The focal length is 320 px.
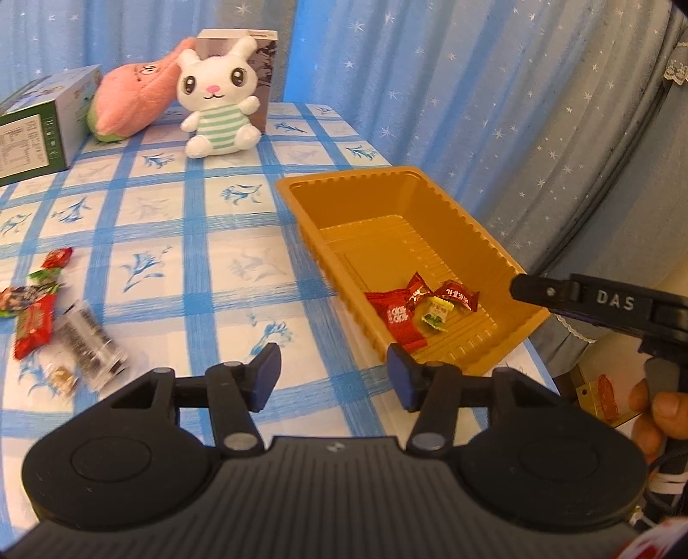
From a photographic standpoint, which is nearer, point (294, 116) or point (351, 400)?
point (351, 400)

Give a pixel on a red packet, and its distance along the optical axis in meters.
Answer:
(397, 318), 0.293 meters

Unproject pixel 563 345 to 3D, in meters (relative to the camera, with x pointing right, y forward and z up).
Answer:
(0.893, 1.003, -0.287)

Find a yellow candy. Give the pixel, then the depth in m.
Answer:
(437, 313), 0.325 m

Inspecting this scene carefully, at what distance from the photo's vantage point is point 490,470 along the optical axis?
0.047 m

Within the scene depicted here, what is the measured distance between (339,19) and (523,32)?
50.0cm

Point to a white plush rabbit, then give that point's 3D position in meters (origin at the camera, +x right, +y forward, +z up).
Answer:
(216, 115), at (-0.173, 0.408, 0.228)

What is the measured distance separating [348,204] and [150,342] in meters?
0.276

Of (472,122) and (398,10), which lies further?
(472,122)

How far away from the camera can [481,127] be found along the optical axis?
80.2cm

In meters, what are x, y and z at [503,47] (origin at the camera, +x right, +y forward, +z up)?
(0.446, 0.608, 0.595)

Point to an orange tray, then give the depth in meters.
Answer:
(300, 189), 0.348 meters

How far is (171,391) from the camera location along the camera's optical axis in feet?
0.261

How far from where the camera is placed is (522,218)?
41.59 inches

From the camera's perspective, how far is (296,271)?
13.50 inches

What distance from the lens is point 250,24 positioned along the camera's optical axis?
1.664 feet

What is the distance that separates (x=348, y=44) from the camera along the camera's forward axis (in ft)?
2.025

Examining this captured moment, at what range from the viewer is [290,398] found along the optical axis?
0.249 m

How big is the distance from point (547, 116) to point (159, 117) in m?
1.070

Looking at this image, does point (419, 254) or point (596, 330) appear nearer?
point (419, 254)

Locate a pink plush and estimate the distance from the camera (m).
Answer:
(133, 102), 0.394 m

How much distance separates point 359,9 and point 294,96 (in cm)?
27.5
